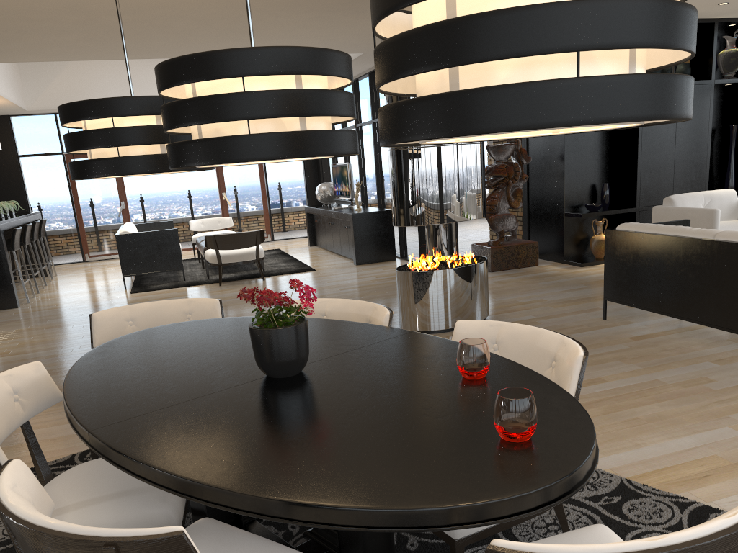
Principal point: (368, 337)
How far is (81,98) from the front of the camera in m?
11.1

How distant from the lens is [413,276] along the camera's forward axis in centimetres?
513

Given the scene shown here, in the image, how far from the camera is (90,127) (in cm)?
230

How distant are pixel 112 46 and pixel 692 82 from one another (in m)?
6.73

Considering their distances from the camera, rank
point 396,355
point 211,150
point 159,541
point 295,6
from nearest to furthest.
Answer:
point 159,541 < point 211,150 < point 396,355 < point 295,6

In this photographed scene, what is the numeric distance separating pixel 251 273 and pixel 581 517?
734cm

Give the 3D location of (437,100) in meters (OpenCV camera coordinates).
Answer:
(0.10, -0.36, 0.96)

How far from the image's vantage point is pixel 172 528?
1114mm

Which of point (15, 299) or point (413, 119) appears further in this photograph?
point (15, 299)

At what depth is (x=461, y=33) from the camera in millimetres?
906

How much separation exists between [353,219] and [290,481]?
797 cm

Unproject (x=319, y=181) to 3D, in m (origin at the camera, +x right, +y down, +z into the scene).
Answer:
(-1.02, -3.23, 13.20)

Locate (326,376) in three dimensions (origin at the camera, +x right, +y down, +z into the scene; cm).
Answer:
(-13, 12, 196)

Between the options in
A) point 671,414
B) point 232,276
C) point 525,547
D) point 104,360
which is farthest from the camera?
point 232,276

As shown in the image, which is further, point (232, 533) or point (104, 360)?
point (104, 360)

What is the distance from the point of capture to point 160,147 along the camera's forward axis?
232 centimetres

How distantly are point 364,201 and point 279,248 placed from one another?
1.94 metres

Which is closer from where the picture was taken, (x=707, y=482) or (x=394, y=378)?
(x=394, y=378)

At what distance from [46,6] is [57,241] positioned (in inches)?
317

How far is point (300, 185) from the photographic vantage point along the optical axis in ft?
43.6

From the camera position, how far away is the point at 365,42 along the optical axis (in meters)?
7.29

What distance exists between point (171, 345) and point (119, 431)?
85cm

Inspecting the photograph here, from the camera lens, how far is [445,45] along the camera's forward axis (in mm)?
923
